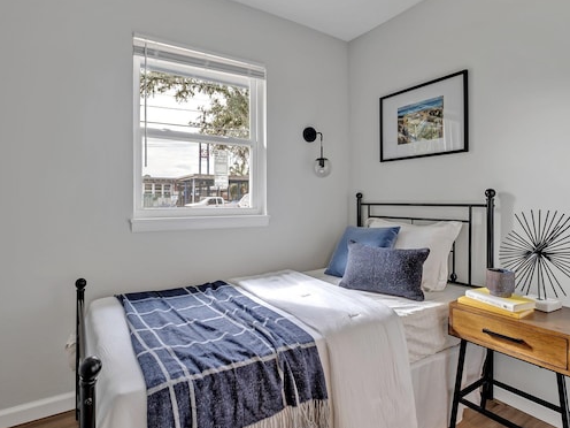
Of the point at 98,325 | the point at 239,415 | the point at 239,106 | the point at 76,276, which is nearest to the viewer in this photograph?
the point at 239,415

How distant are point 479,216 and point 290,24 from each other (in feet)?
6.66

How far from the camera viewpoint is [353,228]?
2.81 m

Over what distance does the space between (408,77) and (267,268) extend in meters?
1.80

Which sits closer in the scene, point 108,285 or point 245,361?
point 245,361

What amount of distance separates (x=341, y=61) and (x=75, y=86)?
7.11 ft

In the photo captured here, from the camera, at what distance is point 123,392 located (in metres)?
1.10

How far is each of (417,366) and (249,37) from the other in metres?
2.44

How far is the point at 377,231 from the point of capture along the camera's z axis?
8.36ft

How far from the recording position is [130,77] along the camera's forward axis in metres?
2.24

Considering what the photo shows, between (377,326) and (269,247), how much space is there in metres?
1.29

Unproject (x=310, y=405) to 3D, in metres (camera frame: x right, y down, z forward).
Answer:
(0.10, 0.74, 1.39)

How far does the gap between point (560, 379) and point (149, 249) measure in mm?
2236

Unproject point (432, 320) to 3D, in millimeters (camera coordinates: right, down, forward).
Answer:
(772, 557, 1911)

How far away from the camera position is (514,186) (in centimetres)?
213

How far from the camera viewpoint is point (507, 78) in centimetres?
216

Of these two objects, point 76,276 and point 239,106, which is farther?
point 239,106

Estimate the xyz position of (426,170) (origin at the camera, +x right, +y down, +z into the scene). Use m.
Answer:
(1.02, -0.31, 2.62)

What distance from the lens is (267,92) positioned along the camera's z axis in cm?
277

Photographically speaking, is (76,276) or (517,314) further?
(76,276)

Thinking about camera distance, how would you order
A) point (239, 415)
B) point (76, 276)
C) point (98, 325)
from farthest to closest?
point (76, 276) > point (98, 325) > point (239, 415)

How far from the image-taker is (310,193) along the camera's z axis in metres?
3.05

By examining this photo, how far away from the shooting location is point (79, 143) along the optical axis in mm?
2082
